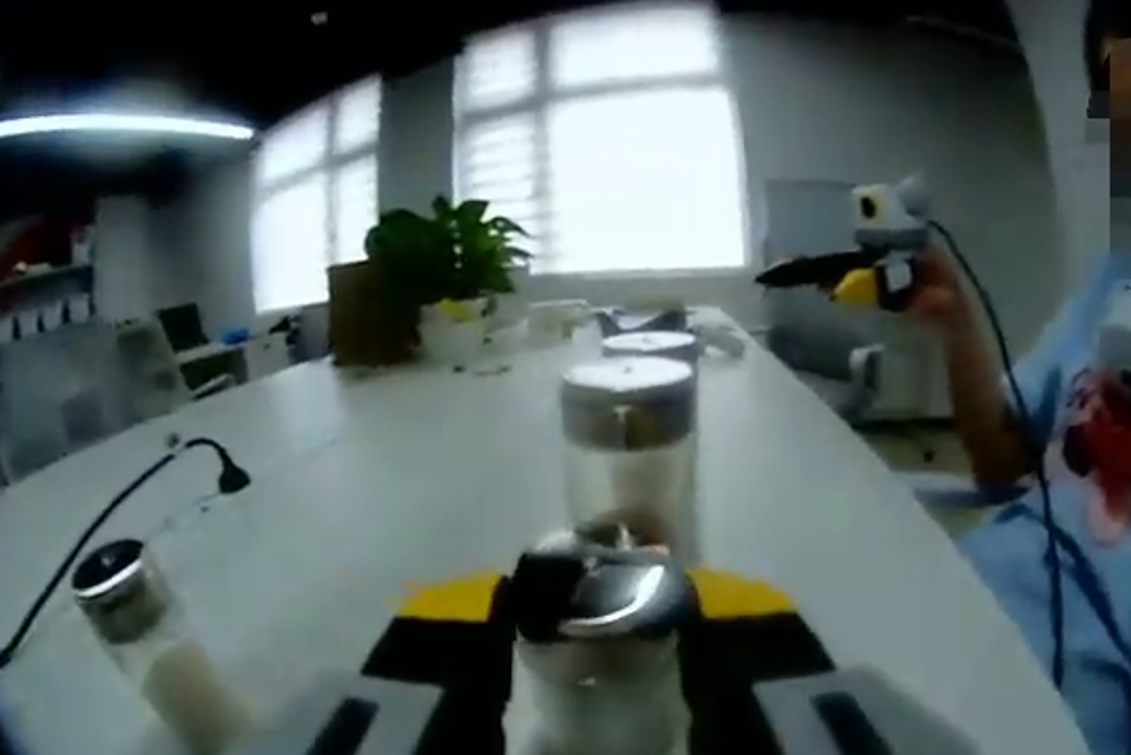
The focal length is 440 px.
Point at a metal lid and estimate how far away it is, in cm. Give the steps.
Pixel: (620, 402)
Edge pixels: (561, 403), (694, 403)
Size in pixels = 694 − 561 = 133 px
Real size ≈ 5.1 cm
Distance = focal length × real size / size in pixels = 440 × 5.1 / 133 = 16.9 cm
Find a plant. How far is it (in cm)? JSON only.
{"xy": [451, 254], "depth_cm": 88.7}
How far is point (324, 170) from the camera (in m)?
2.73
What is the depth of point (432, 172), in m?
2.52
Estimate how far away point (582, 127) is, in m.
2.29
